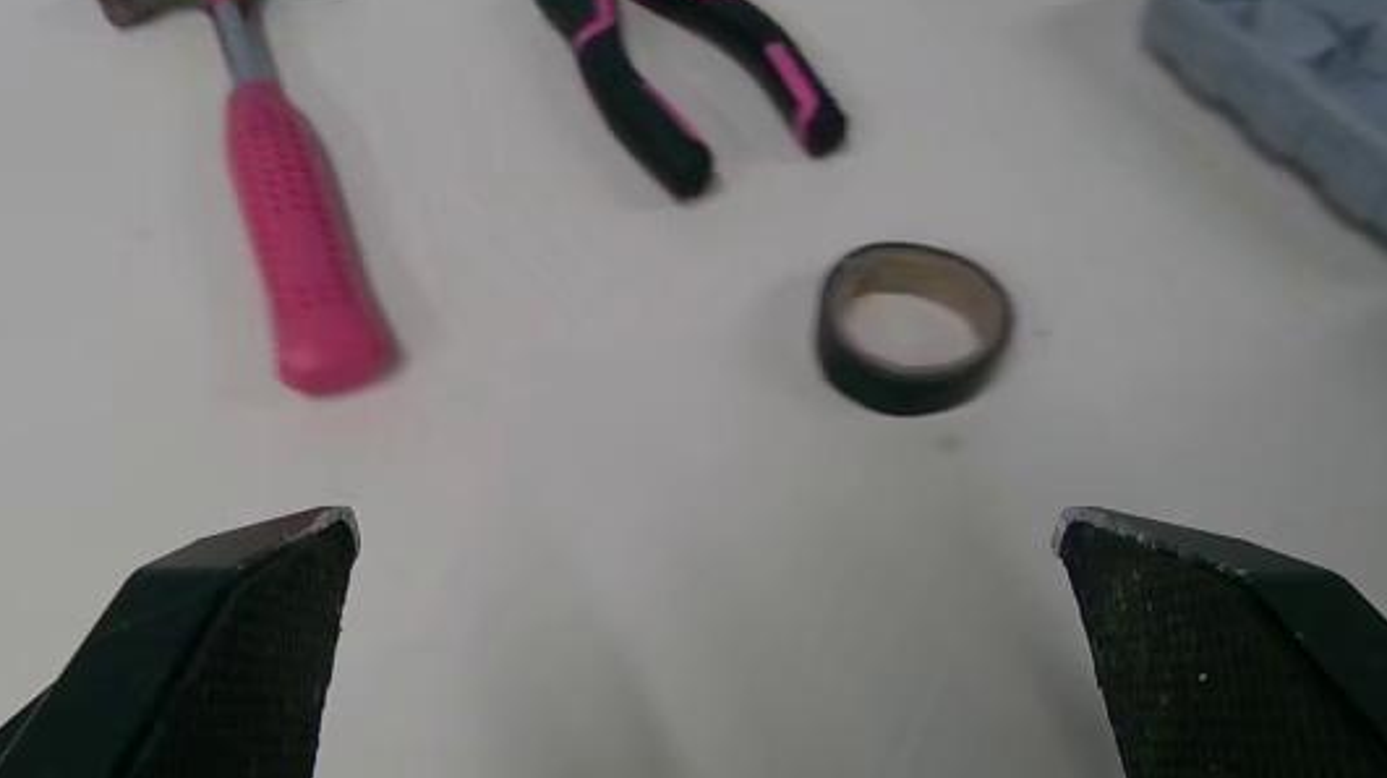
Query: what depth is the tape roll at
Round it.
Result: 0.23 m.
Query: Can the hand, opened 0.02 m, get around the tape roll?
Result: No.
